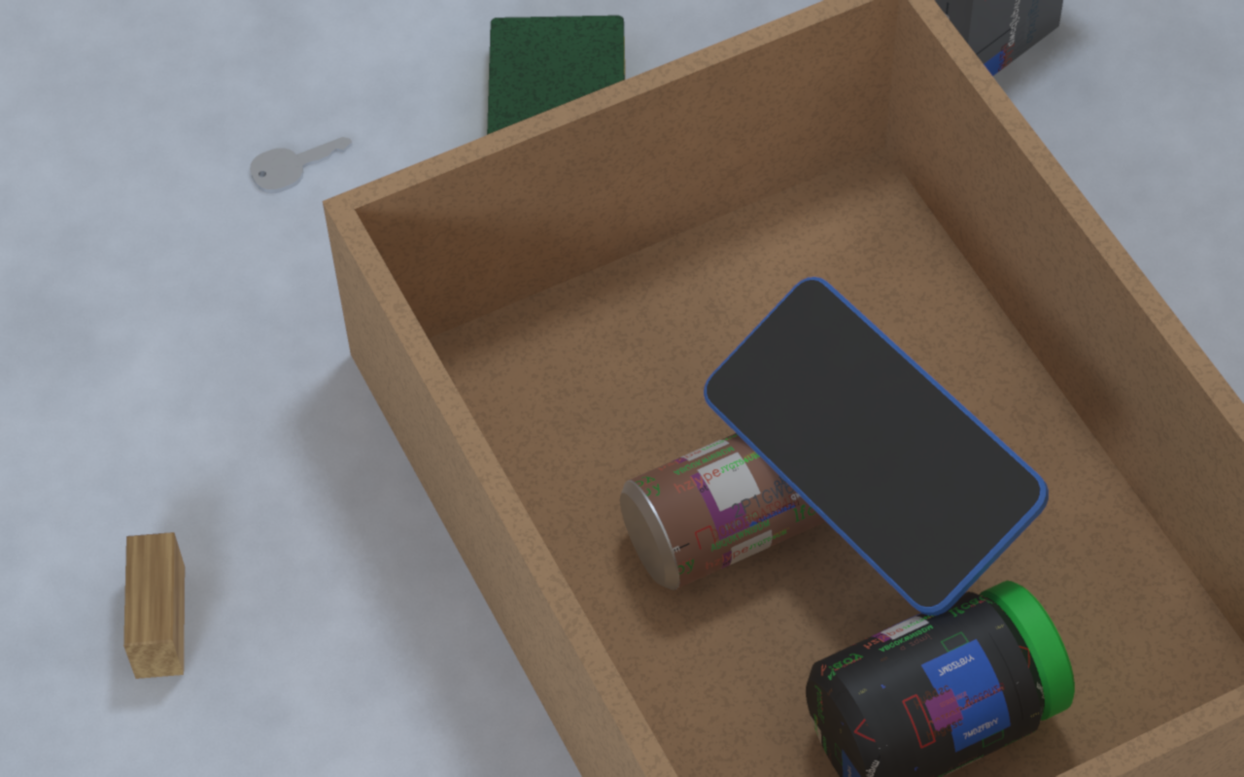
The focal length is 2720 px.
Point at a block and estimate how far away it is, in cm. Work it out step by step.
Location: (155, 605)
Opposite edges: (154, 534), (154, 676)
Size in pixels = 676 - 534 = 142 px
True size ≈ 6.3 cm
Depth = focal length × true size / size in pixels = 2720 × 6.3 / 142 = 120.7 cm
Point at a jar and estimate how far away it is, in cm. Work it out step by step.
Location: (941, 687)
Opposite edges: (822, 745), (1059, 635)
Size in pixels = √((1059 - 822)² + (745 - 635)²) = 261 px
True size ≈ 11.1 cm
Depth = focal length × true size / size in pixels = 2720 × 11.1 / 261 = 115.7 cm
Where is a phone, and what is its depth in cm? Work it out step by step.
Location: (876, 446)
Opposite edges: (814, 508), (934, 381)
Size in pixels = √((934 - 814)² + (508 - 381)²) = 175 px
True size ≈ 7.6 cm
Depth = focal length × true size / size in pixels = 2720 × 7.6 / 175 = 118.1 cm
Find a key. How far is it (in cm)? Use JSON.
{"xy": [290, 164], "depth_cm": 136.9}
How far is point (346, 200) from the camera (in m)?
1.207
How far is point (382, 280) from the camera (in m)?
1.182
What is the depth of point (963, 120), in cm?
126.2
